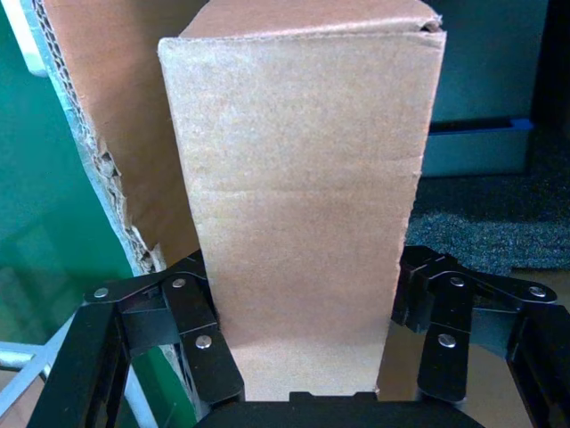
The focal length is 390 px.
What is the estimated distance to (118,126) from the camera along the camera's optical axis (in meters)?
0.134

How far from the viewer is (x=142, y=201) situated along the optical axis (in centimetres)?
15.0

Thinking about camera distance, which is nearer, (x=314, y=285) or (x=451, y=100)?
(x=314, y=285)

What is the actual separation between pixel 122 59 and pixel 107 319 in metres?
0.089

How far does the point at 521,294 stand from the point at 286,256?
0.070 m

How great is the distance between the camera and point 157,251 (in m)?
0.161

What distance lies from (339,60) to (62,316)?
5.382 ft

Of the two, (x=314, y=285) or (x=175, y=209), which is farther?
(x=175, y=209)

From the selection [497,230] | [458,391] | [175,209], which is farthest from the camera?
[497,230]

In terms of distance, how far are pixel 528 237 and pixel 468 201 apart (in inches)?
2.06

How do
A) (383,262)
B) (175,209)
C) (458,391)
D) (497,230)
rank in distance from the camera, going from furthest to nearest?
(497,230) > (175,209) > (383,262) > (458,391)

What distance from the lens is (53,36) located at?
0.106 m

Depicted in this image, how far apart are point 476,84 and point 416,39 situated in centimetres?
29.5

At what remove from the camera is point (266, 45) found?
0.272 ft

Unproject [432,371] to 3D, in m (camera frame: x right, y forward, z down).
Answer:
(0.033, 0.085, 0.035)

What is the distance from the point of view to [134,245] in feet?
0.494

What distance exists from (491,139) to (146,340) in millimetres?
326

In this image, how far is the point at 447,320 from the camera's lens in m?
0.103

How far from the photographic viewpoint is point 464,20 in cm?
30.9

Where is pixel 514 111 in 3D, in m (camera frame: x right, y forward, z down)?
(0.199, 0.337, -0.089)

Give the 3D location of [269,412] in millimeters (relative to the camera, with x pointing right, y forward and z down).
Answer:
(-3, 72, 37)

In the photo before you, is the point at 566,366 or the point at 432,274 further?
the point at 432,274

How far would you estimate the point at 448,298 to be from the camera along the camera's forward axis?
0.371 feet
